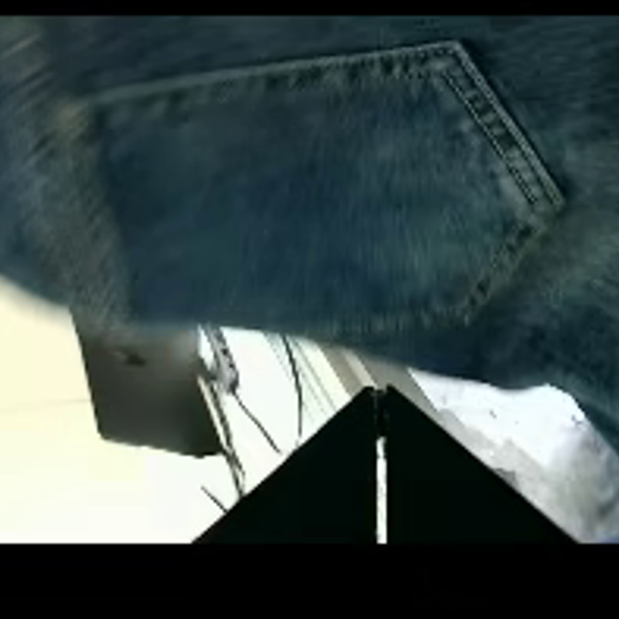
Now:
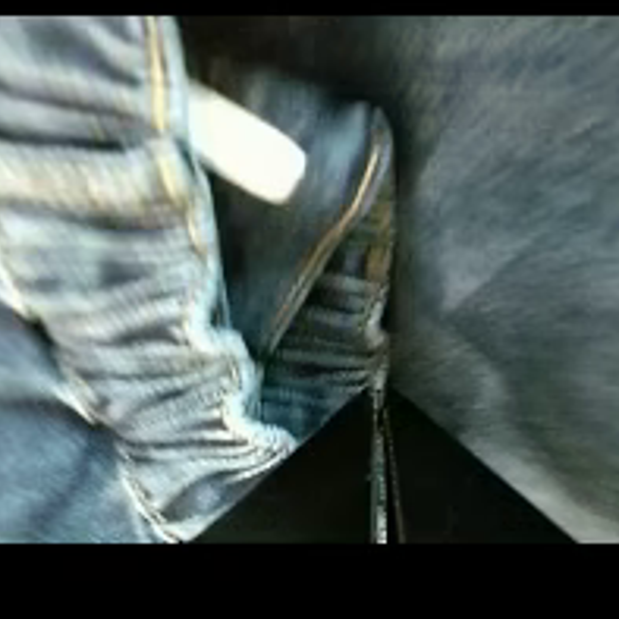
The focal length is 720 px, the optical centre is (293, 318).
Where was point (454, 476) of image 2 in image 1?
on the gripper
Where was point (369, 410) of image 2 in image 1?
on the gripper
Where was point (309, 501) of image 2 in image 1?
on the gripper
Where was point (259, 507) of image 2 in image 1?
on the gripper
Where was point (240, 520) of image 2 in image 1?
on the gripper
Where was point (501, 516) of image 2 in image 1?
on the gripper
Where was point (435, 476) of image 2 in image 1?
on the gripper
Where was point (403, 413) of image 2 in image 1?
on the gripper
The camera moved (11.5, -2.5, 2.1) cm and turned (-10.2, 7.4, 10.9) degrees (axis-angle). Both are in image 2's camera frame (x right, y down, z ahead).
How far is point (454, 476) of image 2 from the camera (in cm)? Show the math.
Same point in image 1: it moves with the camera, so can't triangulate
Depth by eye: about 11.7 cm
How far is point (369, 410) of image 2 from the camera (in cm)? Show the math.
Same point in image 1: it moves with the camera, so can't triangulate
Depth by eye: about 14.8 cm
